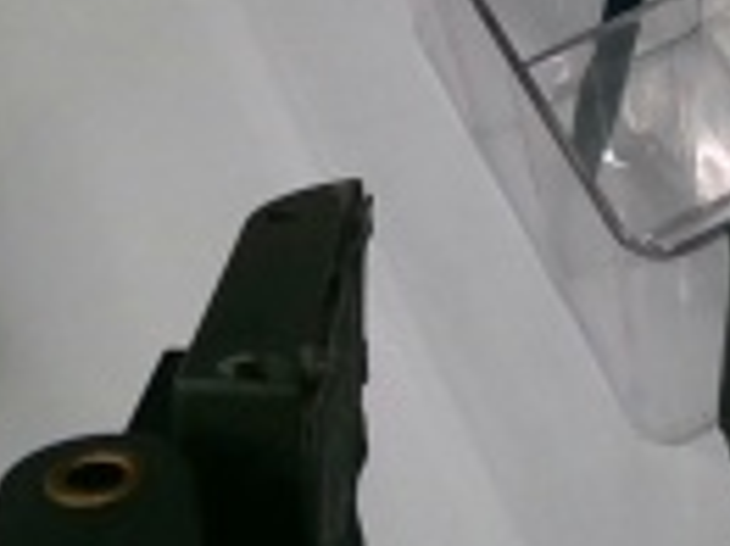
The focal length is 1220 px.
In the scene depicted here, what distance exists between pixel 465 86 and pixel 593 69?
0.066 meters

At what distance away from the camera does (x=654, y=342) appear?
198mm

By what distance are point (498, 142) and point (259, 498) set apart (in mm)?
182

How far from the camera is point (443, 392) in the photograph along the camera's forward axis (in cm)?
26.0

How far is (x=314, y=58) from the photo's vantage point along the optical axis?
30.6cm

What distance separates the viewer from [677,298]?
18.0 cm

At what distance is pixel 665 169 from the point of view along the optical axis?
0.244 meters

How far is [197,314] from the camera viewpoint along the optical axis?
11.10 inches

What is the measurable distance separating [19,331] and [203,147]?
0.203 feet

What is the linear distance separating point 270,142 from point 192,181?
21 mm

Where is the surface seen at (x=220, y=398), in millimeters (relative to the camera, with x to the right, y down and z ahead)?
(-8, 7, 72)

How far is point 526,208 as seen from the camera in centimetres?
25.3

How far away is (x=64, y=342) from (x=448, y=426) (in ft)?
0.307

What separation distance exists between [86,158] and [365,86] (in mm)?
73

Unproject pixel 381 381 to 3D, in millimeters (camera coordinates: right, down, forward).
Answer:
(4, 23, 264)

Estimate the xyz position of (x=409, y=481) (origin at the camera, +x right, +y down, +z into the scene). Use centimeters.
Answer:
(1.0, 4.3, 25.3)

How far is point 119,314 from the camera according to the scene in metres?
0.287

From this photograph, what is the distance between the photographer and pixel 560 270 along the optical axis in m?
0.242
